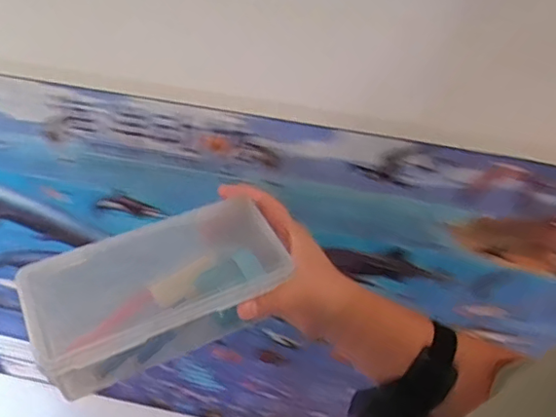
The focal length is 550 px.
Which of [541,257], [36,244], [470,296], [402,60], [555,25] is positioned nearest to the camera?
[555,25]

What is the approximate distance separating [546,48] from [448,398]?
0.279m

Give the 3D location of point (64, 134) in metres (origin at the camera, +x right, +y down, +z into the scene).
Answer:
(-0.234, -0.081, 0.604)

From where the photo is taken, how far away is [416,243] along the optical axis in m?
0.615

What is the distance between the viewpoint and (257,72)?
558 mm

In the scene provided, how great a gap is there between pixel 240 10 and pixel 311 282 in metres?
0.246

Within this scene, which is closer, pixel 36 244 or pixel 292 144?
pixel 292 144

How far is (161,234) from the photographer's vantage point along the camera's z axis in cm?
44.6

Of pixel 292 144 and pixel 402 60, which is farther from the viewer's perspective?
pixel 292 144

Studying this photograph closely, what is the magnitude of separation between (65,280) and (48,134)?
24.7 cm

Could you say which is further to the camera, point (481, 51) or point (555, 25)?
point (481, 51)

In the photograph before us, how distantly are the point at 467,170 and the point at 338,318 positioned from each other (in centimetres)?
20.1

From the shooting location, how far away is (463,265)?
0.628 meters

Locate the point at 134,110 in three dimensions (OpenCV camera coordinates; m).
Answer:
(-0.147, -0.101, 0.566)

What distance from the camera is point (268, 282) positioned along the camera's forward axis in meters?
0.417

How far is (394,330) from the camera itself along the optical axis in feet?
1.523

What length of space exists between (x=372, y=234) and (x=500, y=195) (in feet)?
0.464

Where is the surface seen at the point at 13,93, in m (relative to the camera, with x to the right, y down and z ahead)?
(-0.281, -0.122, 0.582)

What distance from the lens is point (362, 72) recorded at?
47.0 centimetres

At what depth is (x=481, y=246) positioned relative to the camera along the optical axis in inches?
23.62

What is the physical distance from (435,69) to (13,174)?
51.2 cm

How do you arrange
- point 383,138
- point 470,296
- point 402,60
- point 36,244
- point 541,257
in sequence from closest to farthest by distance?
point 402,60, point 383,138, point 541,257, point 470,296, point 36,244

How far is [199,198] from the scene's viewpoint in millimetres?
642
